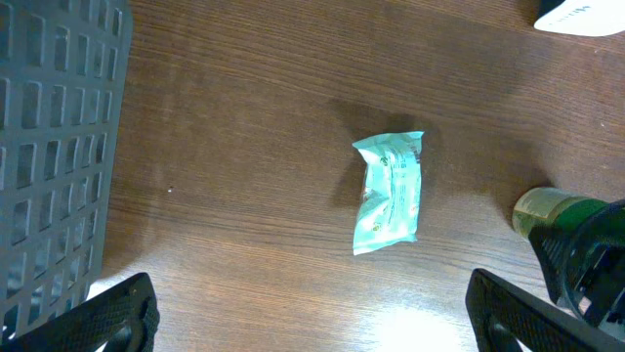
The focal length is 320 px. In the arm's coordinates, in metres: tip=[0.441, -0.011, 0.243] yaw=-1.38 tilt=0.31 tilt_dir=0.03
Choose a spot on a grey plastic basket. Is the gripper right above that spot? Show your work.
Grey plastic basket: at (63, 35)
Going straight down, the gripper lands at: (301, 173)
Error right in the picture ~ -0.161 m
Error up in the picture ~ 0.109 m
Picture right, in the arm's axes = (cos(yaw), sin(yaw)) = (cos(-1.38), sin(-1.38)) = (0.190, -0.982)
Picture up, in the arm's axes = (-sin(yaw), cos(yaw)) = (0.982, 0.190)
Move = error right * picture right + error up * picture up = -0.161 * (0.190, -0.982) + 0.109 * (0.982, 0.190) = (0.076, 0.179) m
Goal = tip + move = (0.441, -0.011) + (0.076, 0.179) = (0.517, 0.168) m
Distance to move = sqrt(0.076**2 + 0.179**2) = 0.194 m
Lined up (within 0.02 m)? 0.194 >= 0.02, so no
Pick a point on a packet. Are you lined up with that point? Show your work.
Packet: at (389, 151)
Going straight down, the gripper lands at: (301, 173)
Error right in the picture ~ 0.082 m
Error up in the picture ~ 0.028 m
Picture right, in the arm's axes = (cos(yaw), sin(yaw)) = (cos(-1.38), sin(-1.38)) = (0.190, -0.982)
Picture up, in the arm's axes = (-sin(yaw), cos(yaw)) = (0.982, 0.190)
Move = error right * picture right + error up * picture up = 0.082 * (0.190, -0.982) + 0.028 * (0.982, 0.190) = (0.043, -0.075) m
Goal = tip + move = (0.441, -0.011) + (0.043, -0.075) = (0.484, -0.086) m
Distance to move = sqrt(0.043**2 + (-0.075)**2) = 0.086 m
Lined up (within 0.02 m)? 0.086 >= 0.02, so no
